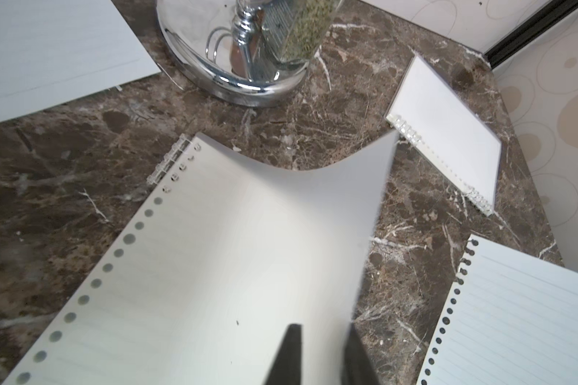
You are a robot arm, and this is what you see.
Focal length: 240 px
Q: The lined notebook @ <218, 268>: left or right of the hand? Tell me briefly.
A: I'd say left.
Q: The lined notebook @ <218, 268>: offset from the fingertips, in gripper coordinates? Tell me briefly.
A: Shift 7.5 cm left, 3.8 cm down and 7.9 cm forward.
